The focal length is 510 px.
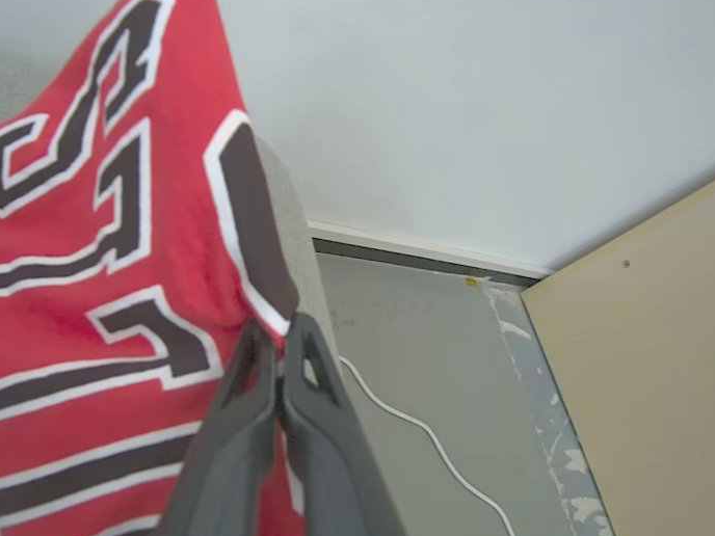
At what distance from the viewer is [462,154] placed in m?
0.704

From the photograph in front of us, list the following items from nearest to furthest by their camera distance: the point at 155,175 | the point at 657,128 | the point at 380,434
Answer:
the point at 155,175 < the point at 380,434 < the point at 657,128

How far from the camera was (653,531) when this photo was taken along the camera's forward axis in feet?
2.674

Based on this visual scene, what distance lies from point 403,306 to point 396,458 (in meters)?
0.268

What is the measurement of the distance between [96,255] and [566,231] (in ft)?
3.040

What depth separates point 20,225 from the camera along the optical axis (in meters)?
0.121

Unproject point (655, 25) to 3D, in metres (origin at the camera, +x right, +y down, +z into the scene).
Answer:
(0.322, -0.263, 0.602)

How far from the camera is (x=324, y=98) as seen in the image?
571mm

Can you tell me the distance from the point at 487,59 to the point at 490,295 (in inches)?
20.76

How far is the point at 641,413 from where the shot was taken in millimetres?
866

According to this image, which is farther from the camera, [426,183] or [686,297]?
[686,297]

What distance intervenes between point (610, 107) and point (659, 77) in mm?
59

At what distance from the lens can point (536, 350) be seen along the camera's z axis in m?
1.004

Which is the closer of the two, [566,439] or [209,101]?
[209,101]

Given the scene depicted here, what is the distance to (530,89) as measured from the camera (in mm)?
636

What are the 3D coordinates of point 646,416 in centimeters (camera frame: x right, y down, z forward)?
(47.3, 24.3, 85.8)

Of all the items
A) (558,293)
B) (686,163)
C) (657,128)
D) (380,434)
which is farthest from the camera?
(558,293)

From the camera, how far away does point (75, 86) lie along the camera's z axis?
12.4 cm

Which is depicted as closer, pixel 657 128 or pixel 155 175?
pixel 155 175

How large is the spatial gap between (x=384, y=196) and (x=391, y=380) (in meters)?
0.269

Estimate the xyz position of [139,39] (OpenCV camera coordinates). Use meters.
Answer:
(-0.048, -0.050, 0.110)

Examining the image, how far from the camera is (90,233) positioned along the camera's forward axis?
0.114 m

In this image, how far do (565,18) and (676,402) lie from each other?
0.612 meters
